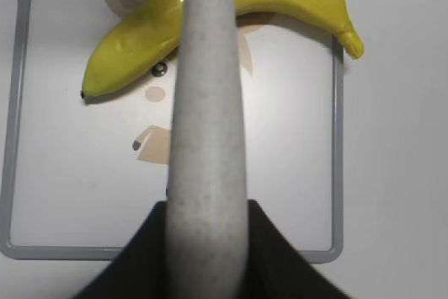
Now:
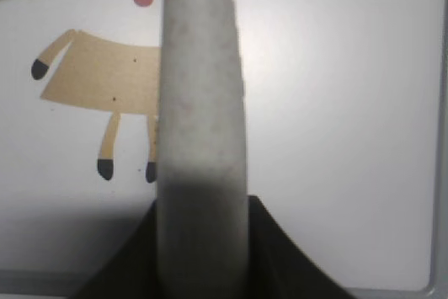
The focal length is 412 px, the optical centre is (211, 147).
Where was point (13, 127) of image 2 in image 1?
[123, 174]
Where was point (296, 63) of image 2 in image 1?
[261, 139]
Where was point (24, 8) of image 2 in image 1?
[128, 115]
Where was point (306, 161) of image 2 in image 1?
[268, 187]
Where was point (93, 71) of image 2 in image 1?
[162, 145]
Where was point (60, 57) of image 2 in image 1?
[146, 139]
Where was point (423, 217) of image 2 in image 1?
[325, 213]
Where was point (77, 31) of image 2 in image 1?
[154, 126]
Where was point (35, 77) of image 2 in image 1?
[134, 149]
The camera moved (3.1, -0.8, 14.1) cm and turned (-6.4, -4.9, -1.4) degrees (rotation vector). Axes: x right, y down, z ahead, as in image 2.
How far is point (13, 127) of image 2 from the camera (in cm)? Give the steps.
In image 1: (123, 174)
Lens distortion: small
Without the rotation = (123, 174) rotated by (6.4, 4.9, 1.4) degrees = (159, 126)
Parallax in x = 159 − 13 = 146 px
Pixels from centre = 159 − 211 = -52 px
Depth = (focal length × move right − pixels from centre × move ahead) / parallax = (412 × 3.1 − (-52) × 14.1) / 146 = (1277.2 − (-733.2)) / 146 = 2010.4 / 146 = 13.8 cm
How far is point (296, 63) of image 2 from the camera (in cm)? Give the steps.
In image 1: (261, 139)
Lens distortion: small
Without the rotation = (261, 139) rotated by (6.4, 4.9, 1.4) degrees = (299, 94)
Parallax in y = 94 − 63 = 31 px
Pixels from centre = 94 − 147 = -53 px
Depth = (focal length × move down − pixels from centre × move ahead) / parallax = (412 × (-0.8) − (-53) × 14.1) / 31 = (-329.6 − (-747.3)) / 31 = 417.7 / 31 = 13.5 cm
